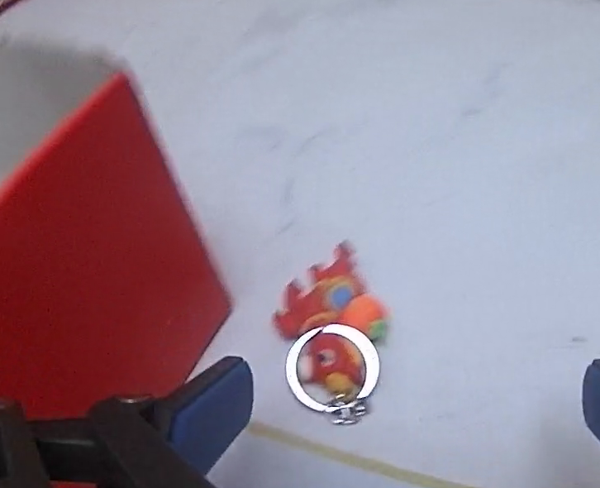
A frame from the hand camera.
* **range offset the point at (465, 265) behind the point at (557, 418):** 1.9 inches.
